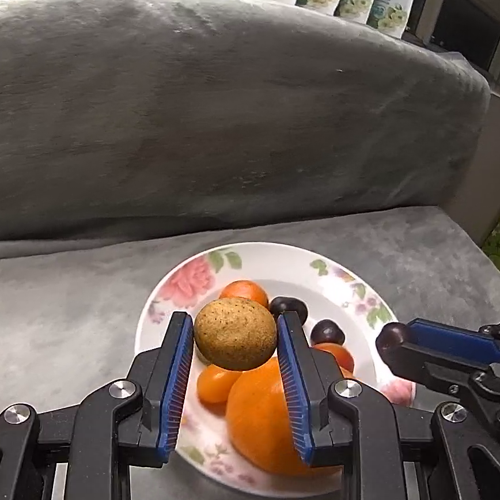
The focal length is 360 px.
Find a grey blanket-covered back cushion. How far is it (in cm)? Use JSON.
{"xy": [90, 103], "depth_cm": 20.0}
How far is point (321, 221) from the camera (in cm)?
35.6
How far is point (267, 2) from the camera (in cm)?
22.3
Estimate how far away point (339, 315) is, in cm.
24.7
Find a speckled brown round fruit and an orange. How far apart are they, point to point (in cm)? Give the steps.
Speckled brown round fruit: at (234, 330), depth ~ 11.1 cm
Orange: at (256, 408), depth ~ 14.4 cm
Offset across the image ~ 4.8 cm
Depth offset = 14.4 - 11.1 = 3.3 cm
Straight-line distance = sqrt(offset across the image**2 + depth offset**2) = sqrt(4.8**2 + 3.3**2) = 5.8 cm
